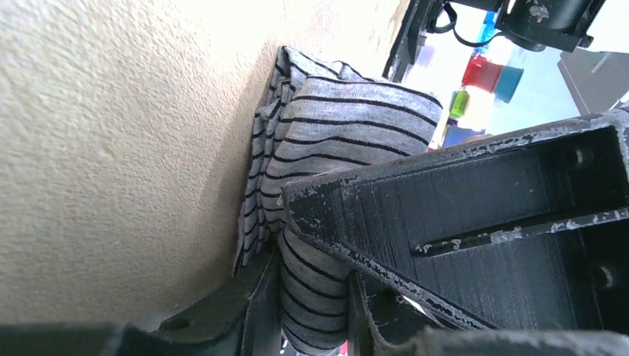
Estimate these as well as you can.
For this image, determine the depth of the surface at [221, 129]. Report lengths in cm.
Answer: Approximately 9.8 centimeters
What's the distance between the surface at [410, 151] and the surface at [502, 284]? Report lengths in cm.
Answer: Approximately 4.5 centimeters
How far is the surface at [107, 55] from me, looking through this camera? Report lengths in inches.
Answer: Approximately 2.3 inches
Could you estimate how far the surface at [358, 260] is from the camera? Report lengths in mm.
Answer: Approximately 93 millimeters
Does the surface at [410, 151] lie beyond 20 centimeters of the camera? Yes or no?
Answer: No
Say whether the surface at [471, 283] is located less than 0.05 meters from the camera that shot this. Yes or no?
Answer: No
